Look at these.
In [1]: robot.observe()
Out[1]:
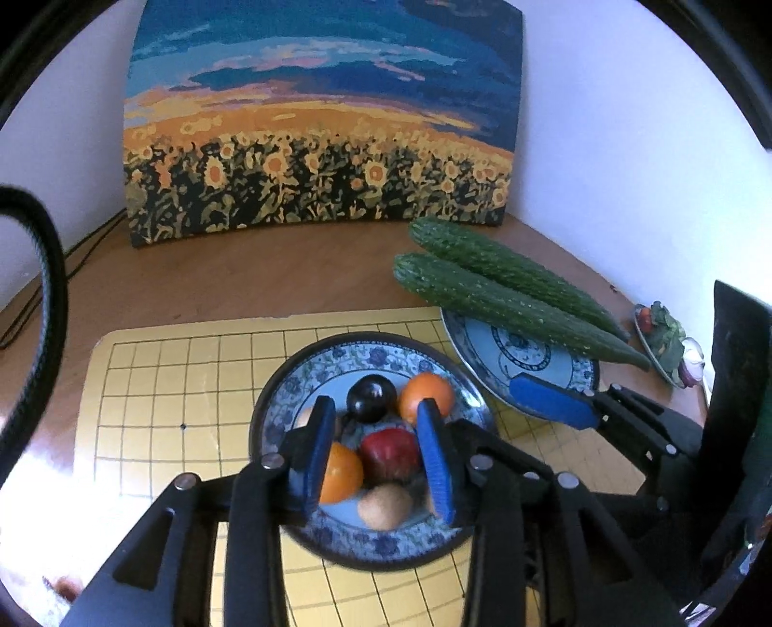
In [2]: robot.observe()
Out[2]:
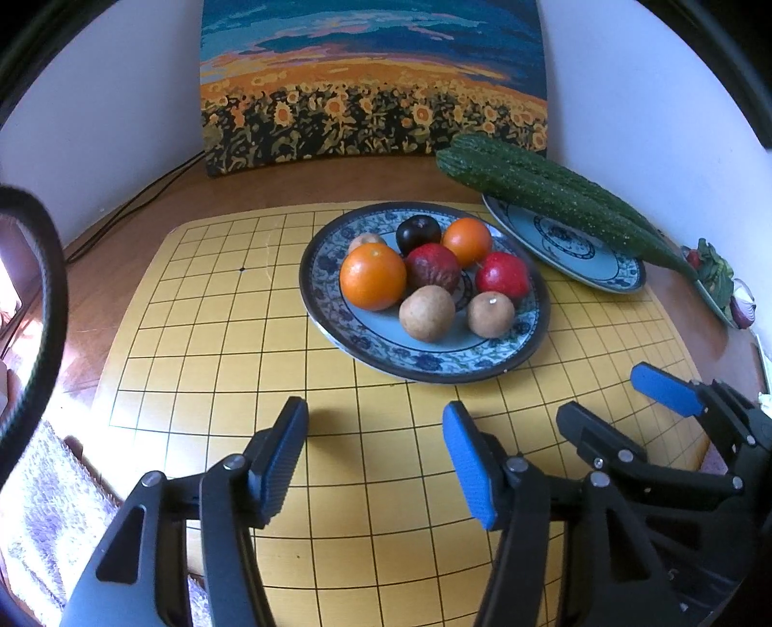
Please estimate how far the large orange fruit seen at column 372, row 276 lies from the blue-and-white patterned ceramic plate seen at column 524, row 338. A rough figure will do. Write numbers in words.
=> eighty-four millimetres
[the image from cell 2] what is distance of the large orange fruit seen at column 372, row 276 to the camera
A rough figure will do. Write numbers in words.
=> one hundred thirty-three millimetres
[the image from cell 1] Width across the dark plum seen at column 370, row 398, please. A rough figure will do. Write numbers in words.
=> twenty-eight millimetres
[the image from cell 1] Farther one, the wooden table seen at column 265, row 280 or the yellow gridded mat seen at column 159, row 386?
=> the wooden table
